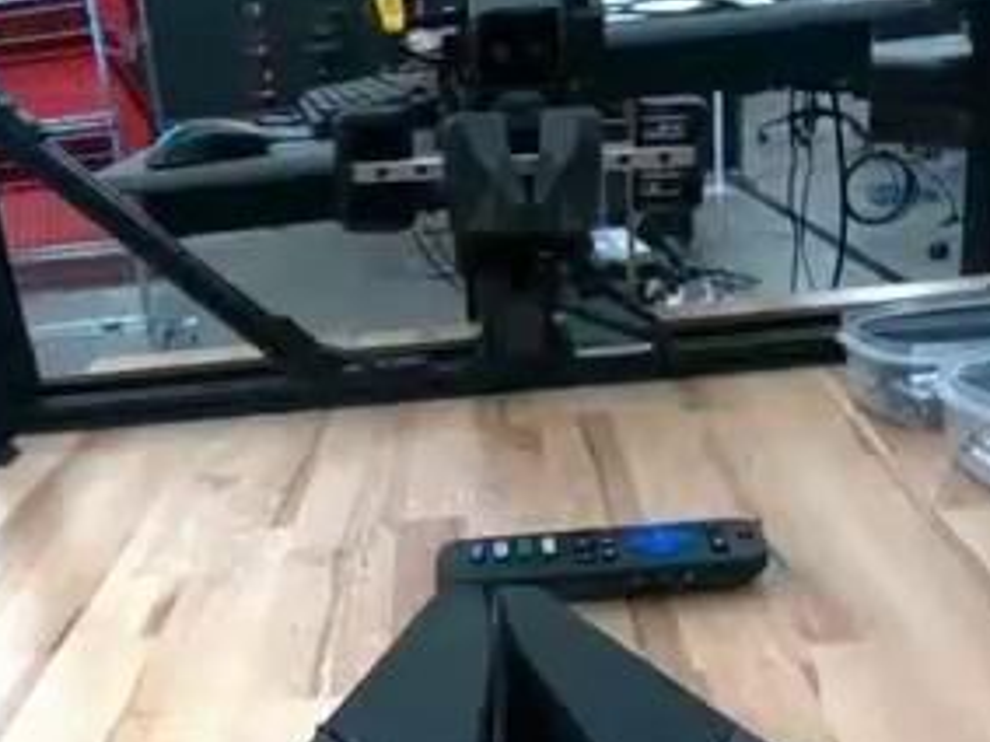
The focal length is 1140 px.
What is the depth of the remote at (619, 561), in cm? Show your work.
True span ≈ 13.7 cm
Edges: (438, 574), (766, 551)
Apparent span = √((766 - 438)² + (574 - 551)²) = 329 px
Distance from the camera = focal length · true span / apparent span = 1140 · 13.7 / 329 = 47.5 cm
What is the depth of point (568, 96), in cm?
58.9
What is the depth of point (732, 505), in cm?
56.0
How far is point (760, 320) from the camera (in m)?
0.805
